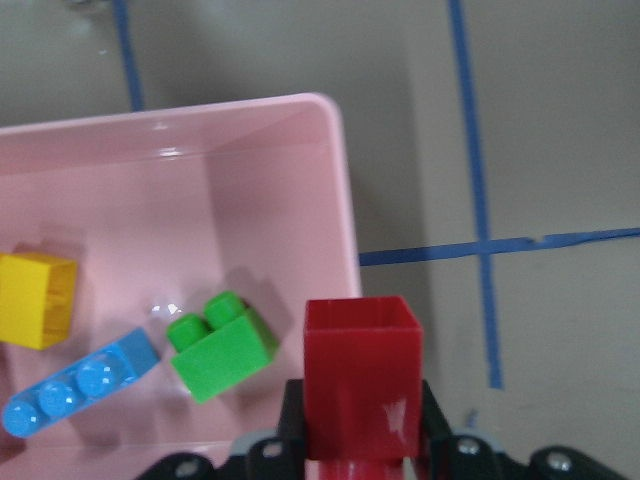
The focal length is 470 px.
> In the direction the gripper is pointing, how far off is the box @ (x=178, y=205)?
17.3 cm
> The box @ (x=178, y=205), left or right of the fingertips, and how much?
11.3 cm left
